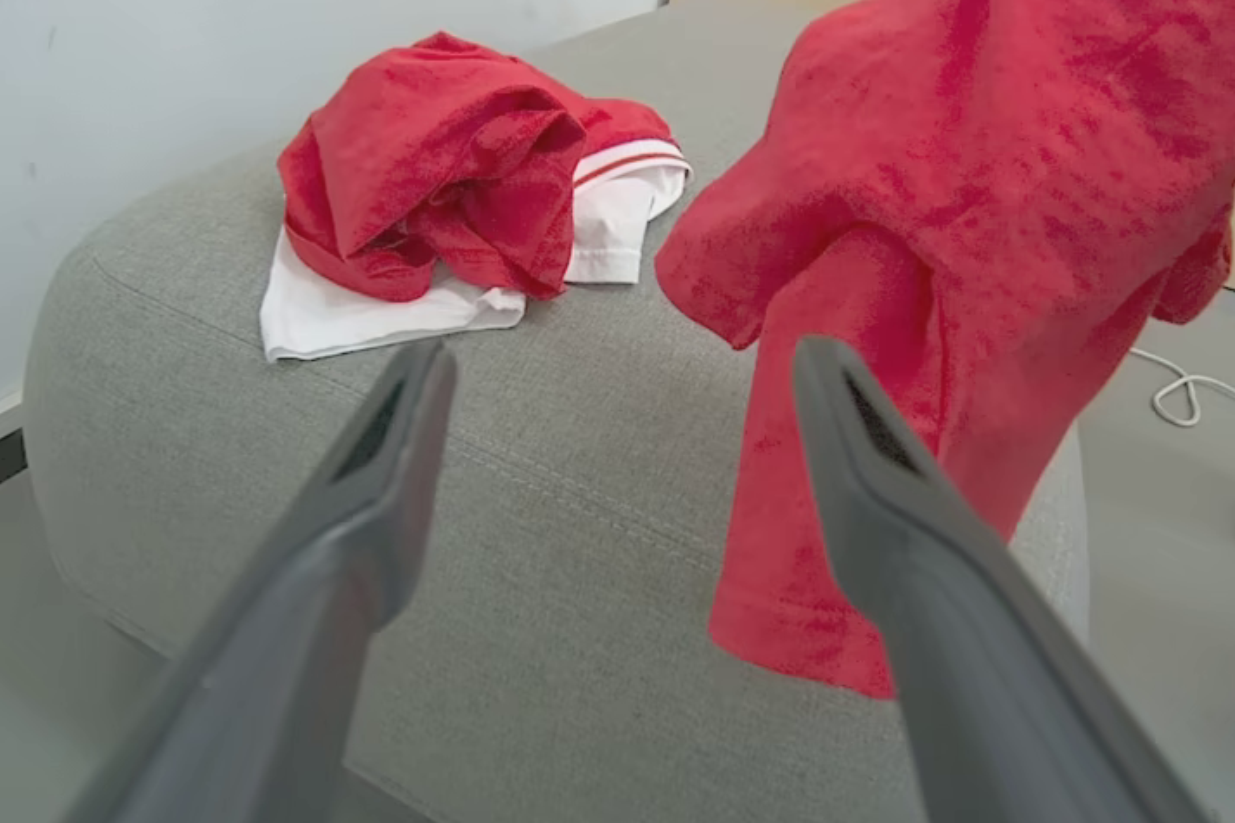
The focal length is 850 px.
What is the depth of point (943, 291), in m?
0.197
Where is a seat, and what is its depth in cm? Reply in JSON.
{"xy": [533, 535], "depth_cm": 35.2}
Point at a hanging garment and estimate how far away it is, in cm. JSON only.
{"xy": [1017, 120], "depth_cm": 19.0}
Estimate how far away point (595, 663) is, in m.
0.344
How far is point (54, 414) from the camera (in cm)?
44.2
